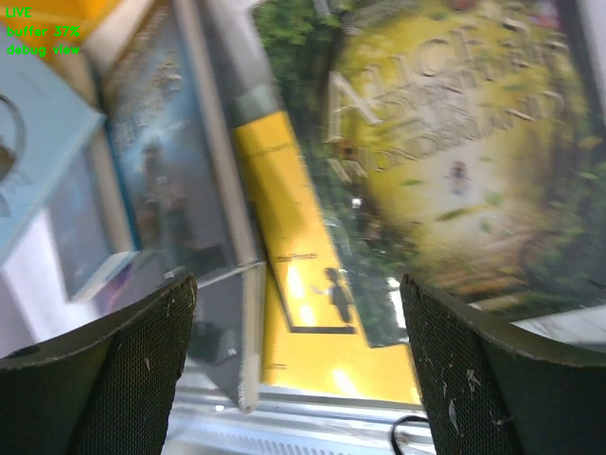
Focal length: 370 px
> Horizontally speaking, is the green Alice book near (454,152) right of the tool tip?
Yes.
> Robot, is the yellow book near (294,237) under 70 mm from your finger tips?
No.
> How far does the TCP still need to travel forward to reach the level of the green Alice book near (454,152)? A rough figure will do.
73 mm.
